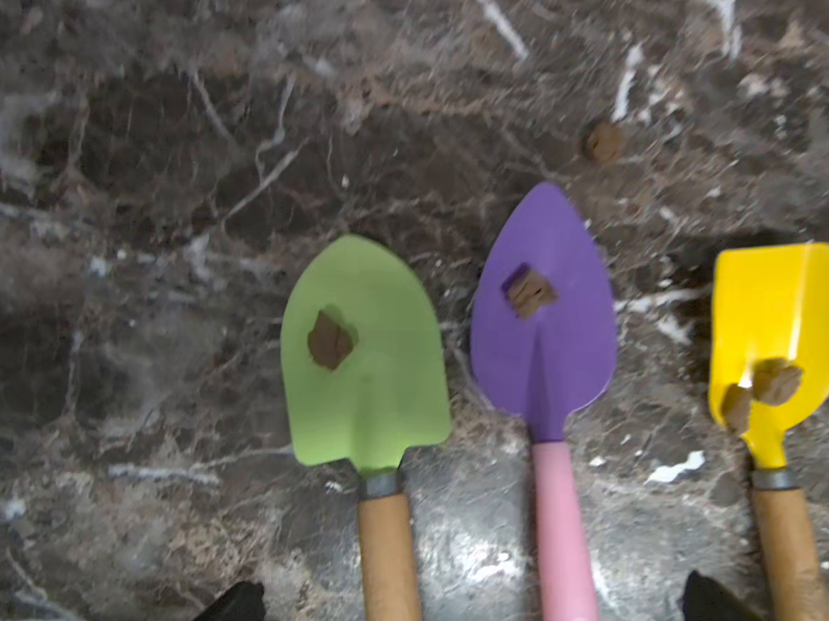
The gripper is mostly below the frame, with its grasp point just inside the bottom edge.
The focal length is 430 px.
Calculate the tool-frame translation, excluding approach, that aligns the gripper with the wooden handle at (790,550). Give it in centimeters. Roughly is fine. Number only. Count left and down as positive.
[-15, 8]
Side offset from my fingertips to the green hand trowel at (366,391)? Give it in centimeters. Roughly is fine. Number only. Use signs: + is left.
5
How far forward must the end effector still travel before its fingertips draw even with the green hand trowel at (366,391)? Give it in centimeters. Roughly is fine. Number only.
11
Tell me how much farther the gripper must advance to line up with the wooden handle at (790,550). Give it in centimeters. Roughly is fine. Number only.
8
